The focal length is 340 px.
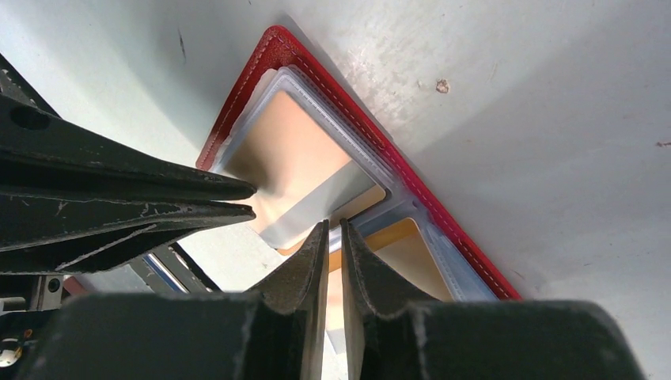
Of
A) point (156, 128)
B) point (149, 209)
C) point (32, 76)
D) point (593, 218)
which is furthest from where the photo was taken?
point (32, 76)

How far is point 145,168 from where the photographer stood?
0.124 metres

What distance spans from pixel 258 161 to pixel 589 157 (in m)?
0.115

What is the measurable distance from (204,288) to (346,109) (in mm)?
242

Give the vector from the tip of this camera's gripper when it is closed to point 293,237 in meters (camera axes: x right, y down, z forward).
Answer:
(-0.020, 0.006, 0.016)

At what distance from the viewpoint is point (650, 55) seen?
0.246 ft

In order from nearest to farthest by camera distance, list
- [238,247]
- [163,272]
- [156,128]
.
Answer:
1. [156,128]
2. [238,247]
3. [163,272]

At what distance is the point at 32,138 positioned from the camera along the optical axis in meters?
0.104

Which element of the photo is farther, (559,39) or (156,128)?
(156,128)

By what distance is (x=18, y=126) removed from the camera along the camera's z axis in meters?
0.103

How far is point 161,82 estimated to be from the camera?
6.81 inches

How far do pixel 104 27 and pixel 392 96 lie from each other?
0.159 m

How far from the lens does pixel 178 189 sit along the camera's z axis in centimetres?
13.7

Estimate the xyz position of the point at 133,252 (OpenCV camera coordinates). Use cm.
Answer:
(-9.5, 2.9, 15.7)

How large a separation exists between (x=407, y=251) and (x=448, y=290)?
20 mm

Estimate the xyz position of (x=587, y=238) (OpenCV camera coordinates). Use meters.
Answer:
(0.076, 0.015, 0.104)

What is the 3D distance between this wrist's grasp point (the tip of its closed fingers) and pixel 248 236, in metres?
0.082

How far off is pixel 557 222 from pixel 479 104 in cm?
4.5

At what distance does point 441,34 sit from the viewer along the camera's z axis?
3.71 inches

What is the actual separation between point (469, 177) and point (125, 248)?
150 millimetres

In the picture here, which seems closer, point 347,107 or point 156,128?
point 347,107

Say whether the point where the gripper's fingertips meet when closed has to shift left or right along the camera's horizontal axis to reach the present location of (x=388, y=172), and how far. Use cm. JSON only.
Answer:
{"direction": "right", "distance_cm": 1.9}

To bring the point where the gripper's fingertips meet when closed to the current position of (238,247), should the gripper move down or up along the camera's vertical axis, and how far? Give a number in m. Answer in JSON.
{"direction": "down", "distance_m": 0.021}

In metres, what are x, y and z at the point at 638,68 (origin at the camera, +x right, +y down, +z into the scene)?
(0.069, -0.028, 0.077)

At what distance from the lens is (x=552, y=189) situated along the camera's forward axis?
101 millimetres

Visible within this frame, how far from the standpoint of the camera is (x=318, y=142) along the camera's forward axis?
123 millimetres

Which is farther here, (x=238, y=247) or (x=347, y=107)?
(x=238, y=247)
